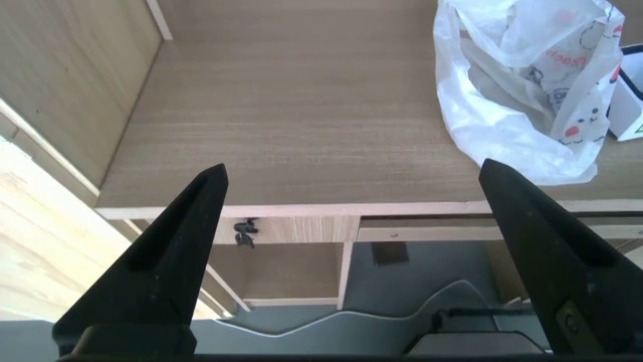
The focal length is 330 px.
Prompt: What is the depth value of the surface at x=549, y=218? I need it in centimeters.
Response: 9.2 centimeters

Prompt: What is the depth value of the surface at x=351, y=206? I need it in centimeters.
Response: 37.2 centimeters

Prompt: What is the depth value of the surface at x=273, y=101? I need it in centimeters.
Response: 45.9 centimeters

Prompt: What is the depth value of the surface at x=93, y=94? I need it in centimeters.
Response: 37.5 centimeters

